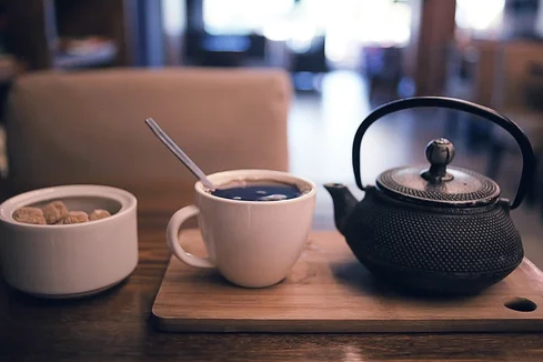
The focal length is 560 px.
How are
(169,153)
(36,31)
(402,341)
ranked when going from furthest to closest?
(36,31) → (169,153) → (402,341)

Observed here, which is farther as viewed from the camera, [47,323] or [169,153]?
[169,153]

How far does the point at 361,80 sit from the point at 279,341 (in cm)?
922

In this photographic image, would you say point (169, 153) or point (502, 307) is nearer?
point (502, 307)

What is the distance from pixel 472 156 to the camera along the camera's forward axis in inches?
169

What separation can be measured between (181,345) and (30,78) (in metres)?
0.96

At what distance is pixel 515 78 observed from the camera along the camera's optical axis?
330 centimetres

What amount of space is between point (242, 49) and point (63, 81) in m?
6.82

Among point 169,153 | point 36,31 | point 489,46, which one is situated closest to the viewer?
point 169,153

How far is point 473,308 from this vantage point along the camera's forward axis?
1.79 ft

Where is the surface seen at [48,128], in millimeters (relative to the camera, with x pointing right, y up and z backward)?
(-489, 116, -1226)

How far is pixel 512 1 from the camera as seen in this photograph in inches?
320

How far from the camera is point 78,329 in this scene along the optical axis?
0.52 m

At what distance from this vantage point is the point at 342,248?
71 centimetres

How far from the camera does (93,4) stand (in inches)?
96.3

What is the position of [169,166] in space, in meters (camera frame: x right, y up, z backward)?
(-0.22, 0.03, -1.22)

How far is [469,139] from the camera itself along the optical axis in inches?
180

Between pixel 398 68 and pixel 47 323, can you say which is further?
pixel 398 68

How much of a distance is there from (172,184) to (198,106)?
0.28 metres

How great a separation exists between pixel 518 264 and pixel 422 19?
6.46 m

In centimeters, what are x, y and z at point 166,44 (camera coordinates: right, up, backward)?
(-146, 189, -772)

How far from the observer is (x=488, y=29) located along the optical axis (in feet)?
31.5

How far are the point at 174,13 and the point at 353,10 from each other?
348cm
